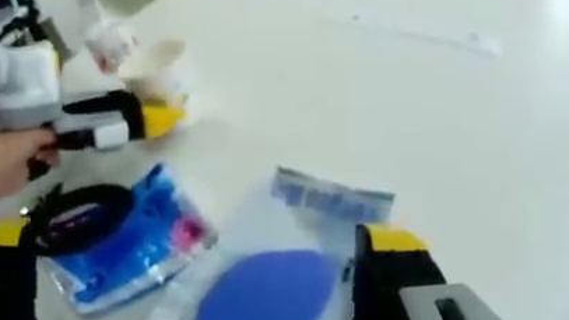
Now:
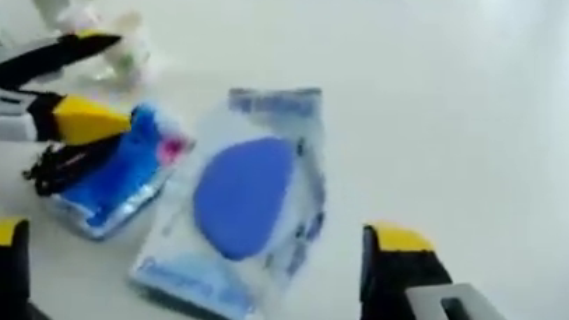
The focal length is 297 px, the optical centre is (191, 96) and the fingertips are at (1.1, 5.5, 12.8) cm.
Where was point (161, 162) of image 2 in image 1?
[176, 245]
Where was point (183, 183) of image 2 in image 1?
[191, 287]
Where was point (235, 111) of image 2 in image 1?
[278, 198]
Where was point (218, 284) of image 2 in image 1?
out of view
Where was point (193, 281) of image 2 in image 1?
out of view
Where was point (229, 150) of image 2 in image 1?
[257, 257]
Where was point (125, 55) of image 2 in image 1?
[155, 94]
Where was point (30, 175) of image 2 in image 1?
[28, 216]
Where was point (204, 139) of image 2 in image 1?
[229, 236]
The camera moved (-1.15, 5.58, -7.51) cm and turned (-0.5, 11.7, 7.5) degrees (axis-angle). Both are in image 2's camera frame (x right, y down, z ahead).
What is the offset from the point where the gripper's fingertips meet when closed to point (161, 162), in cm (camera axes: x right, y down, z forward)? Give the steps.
Match in image 1: (176, 245)
Lens distortion: too large to triangulate
Depth by eye ~ 28.3 cm
Right of the camera ~ -2.9 cm
Down from the camera ~ 6.5 cm
Offset = (right, down, depth) - fingertips = (-2.9, 6.5, 28.3) - (1.1, 5.5, 12.8) = (-4.0, 1.0, 15.5) cm
Between the fingers? no
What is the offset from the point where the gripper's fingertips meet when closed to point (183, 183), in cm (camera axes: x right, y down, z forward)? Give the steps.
Match in image 1: (191, 287)
Lens distortion: too large to triangulate
Depth by eye ~ 24.9 cm
Right of the camera ~ -0.6 cm
Down from the camera ~ 7.6 cm
Offset = (right, down, depth) - fingertips = (-0.6, 7.6, 24.9) - (1.1, 5.5, 12.8) = (-1.7, 2.1, 12.1) cm
Between the fingers? no
